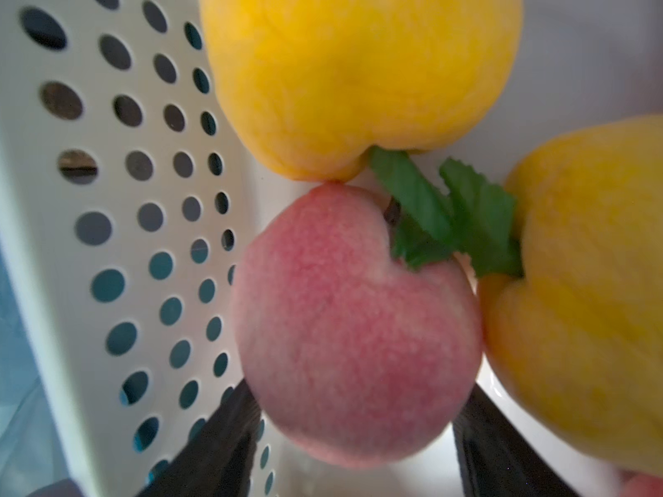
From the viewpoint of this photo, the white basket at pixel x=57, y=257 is 3 inches away.
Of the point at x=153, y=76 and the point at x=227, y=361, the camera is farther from the point at x=227, y=361.
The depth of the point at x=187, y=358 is 4 inches.
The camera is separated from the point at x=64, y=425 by 3 inches.
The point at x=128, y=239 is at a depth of 3 inches.
